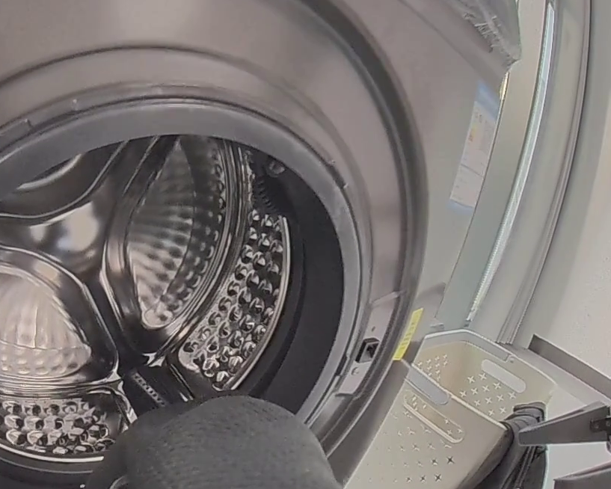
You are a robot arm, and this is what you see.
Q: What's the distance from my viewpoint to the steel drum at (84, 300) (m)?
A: 0.436 m from the camera.
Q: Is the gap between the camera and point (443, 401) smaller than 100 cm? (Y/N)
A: Y
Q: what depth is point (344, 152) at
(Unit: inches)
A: I'd estimate 9.9 in.
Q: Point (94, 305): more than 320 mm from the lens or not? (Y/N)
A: Y
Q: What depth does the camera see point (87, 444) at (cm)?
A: The depth is 30.4 cm.
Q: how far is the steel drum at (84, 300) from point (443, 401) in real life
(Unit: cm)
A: My estimate is 54.9 cm.
